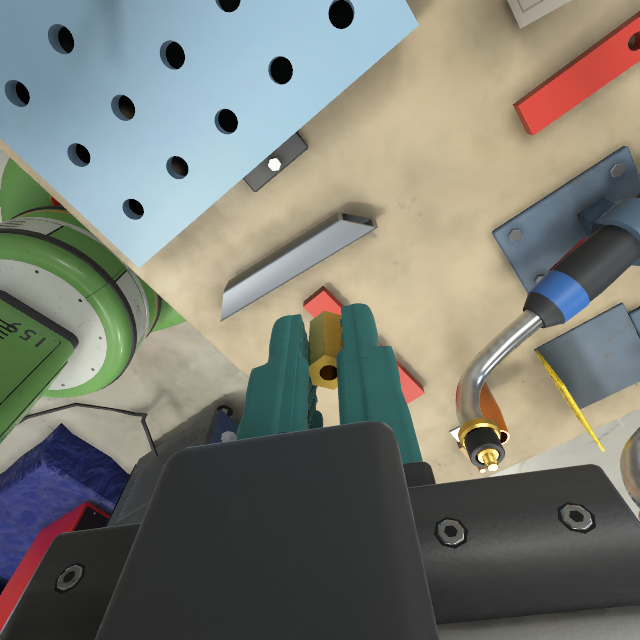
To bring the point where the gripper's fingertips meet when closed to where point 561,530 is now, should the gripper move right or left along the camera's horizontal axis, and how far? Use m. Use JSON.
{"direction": "right", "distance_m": 0.031}

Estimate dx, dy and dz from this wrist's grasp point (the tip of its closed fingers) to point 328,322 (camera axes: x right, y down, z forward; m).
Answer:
(0.000, -0.007, 0.000)

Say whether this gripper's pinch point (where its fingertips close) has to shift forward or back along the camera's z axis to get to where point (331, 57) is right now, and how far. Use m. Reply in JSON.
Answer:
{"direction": "forward", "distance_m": 0.117}

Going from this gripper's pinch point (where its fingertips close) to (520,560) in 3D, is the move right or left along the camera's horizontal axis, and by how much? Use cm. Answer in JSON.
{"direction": "right", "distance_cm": 2.4}

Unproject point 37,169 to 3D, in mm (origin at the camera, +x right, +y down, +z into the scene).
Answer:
(-209, -111, 312)

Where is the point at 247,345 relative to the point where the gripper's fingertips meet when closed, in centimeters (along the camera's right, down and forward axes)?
(-8.0, 1.9, 29.1)

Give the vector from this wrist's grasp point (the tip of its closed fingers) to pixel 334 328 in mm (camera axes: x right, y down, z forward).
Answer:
(2, -5, -3)

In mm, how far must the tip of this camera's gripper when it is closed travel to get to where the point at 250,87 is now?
213

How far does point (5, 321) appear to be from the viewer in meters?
0.77

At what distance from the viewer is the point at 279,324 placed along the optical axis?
5.77 inches

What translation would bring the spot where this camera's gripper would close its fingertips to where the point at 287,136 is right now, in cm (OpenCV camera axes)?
(-2.6, -13.8, 14.1)

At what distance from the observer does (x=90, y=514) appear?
5.368 ft

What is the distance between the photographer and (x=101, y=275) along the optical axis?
835 mm

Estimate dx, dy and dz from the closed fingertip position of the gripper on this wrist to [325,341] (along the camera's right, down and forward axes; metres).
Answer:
(-0.001, -0.001, -0.012)

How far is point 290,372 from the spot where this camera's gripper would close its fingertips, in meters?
0.04

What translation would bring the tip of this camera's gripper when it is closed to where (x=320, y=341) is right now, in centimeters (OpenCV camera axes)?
(-0.3, 0.0, -1.0)

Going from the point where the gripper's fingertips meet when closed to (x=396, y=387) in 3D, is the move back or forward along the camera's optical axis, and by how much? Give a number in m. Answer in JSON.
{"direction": "back", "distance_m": 0.051}

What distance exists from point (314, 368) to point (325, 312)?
2.9cm
